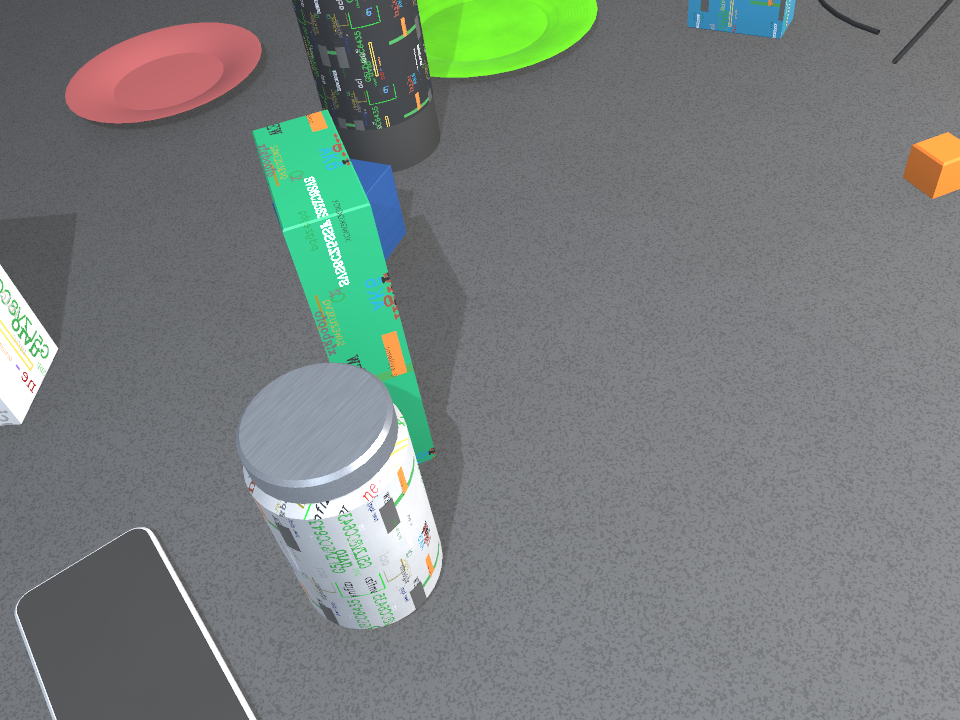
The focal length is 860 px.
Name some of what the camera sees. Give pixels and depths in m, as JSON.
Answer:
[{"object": "jar", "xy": [342, 492], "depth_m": 0.333}]

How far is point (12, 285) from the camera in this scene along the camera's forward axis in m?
0.534

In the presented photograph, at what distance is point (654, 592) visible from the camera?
408 mm

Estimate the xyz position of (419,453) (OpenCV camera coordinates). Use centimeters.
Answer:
(-3.3, 5.1, 47.0)

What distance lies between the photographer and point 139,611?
0.425 meters

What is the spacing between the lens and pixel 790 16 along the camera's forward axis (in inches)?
29.62

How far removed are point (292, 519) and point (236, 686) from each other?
10.9 cm

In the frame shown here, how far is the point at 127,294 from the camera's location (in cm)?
61.1

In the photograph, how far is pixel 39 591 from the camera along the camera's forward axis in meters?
0.440

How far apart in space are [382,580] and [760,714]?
0.563ft

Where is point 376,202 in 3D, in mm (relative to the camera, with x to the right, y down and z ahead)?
(-69, -105, 572)

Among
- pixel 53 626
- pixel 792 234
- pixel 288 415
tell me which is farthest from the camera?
pixel 792 234

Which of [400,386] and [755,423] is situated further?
[755,423]

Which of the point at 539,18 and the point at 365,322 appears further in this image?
the point at 539,18

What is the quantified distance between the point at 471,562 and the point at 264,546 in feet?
0.366

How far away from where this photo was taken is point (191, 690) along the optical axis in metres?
0.393

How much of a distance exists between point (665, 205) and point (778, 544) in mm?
275

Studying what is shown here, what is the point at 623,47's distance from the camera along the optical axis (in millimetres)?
767
